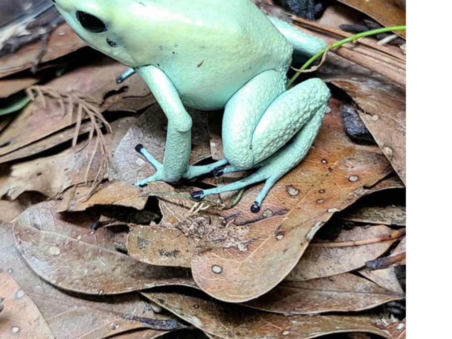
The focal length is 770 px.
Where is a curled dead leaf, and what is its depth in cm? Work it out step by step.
Position in the image: (83, 255)
Edge pixels: (13, 228), (192, 285)
Span in pixels = sqrt((192 - 13)^2 + (285 - 228)^2) = 188 px
True span ≈ 3.0 cm
Depth = focal length * true span / span in pixels = 770 * 3.0 / 188 = 12.3 cm
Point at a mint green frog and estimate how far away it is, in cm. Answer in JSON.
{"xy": [199, 65], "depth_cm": 12.7}
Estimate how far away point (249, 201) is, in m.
0.126
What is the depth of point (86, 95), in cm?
14.9
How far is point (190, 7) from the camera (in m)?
0.127
